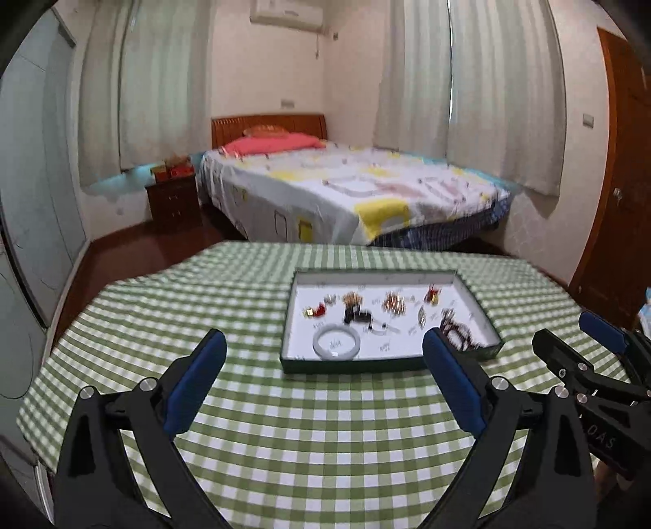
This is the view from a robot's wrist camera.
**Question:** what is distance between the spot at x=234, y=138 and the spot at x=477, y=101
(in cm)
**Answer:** 217.6 centimeters

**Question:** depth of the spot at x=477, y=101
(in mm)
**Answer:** 1251 millimeters

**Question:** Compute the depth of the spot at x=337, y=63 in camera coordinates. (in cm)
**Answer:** 221.8 centimeters

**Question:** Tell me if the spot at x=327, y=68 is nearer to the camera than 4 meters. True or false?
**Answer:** true

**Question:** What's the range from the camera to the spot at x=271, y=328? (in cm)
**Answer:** 38.3 centimeters

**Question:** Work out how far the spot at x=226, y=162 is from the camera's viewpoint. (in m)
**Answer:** 1.599 meters

